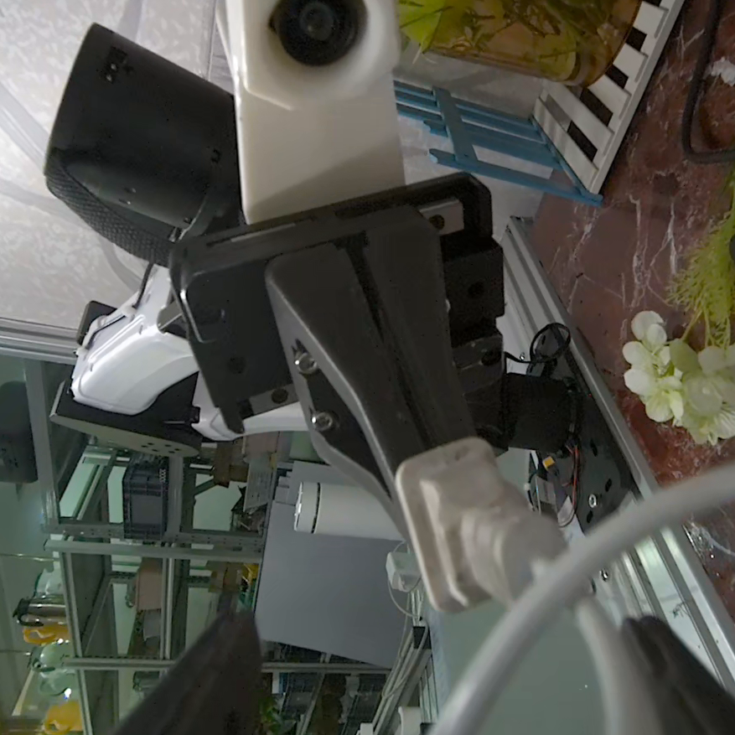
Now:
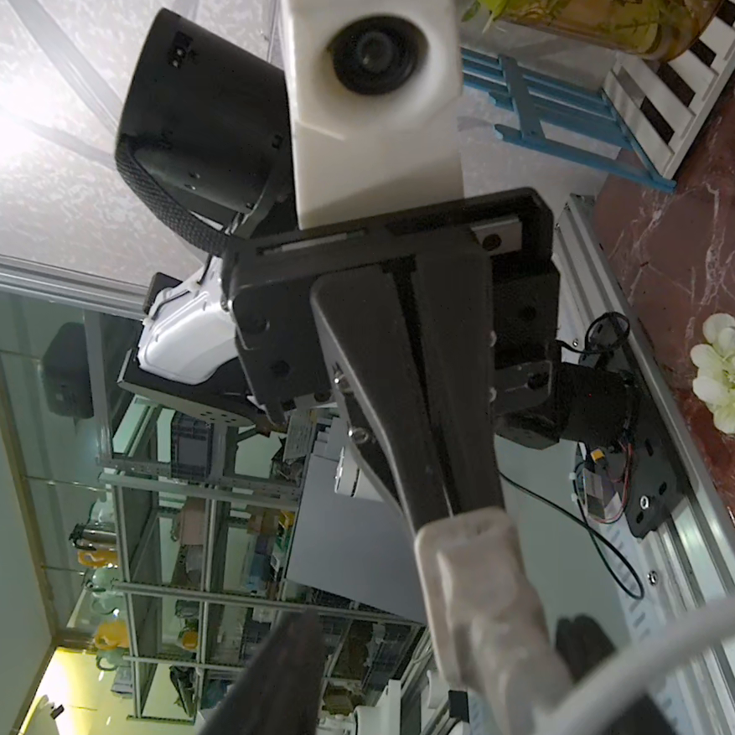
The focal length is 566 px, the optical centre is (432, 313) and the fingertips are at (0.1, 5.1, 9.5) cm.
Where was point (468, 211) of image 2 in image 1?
[411, 195]
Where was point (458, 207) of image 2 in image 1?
[400, 192]
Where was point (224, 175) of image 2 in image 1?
[160, 189]
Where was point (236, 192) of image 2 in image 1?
[174, 206]
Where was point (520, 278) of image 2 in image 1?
[466, 255]
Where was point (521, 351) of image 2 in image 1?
[473, 330]
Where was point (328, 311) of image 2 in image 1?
[285, 287]
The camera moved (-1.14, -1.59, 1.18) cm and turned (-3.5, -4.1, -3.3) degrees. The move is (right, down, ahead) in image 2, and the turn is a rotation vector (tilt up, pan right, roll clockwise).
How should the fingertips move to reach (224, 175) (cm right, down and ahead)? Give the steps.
In image 1: (160, 189)
Lens distortion: small
Without the rotation = (160, 189) rotated by (3.5, 4.1, 3.3) degrees = (213, 142)
Parallax in y = 142 - 175 = -33 px
Pixels from centre = 142 - 313 = -171 px
Depth = (focal length × move down - pixels from centre × move ahead) / parallax = (566 × (-1.59) - (-171) × 1.18) / (-33) = (-899.94 - (-201.78)) / (-33) = -698.16 / (-33) = 21.2 cm
Right of the camera ≈ -7.8 cm
Down from the camera ≈ -4.8 cm
Offset = (right, down, depth) - fingertips = (-7.8, -4.8, 21.2) - (0.1, 5.1, 9.5) = (-7.9, -9.9, 11.7) cm
Between the fingers? no
